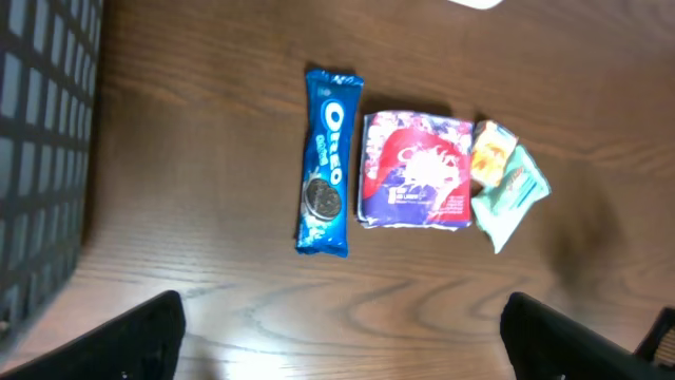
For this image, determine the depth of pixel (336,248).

approximately 15.0in

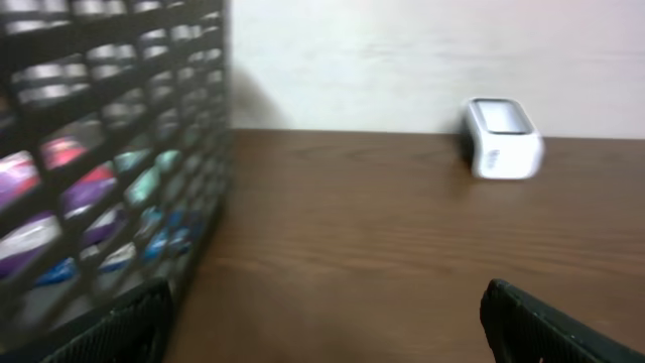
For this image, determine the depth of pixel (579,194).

approximately 17.6in

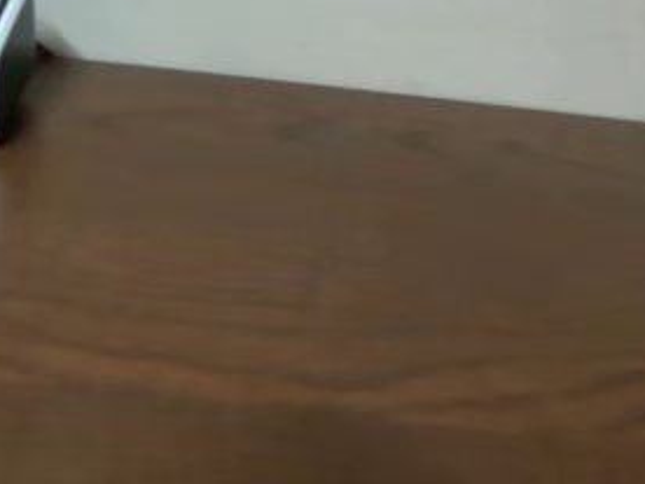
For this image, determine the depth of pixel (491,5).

approximately 21.9in

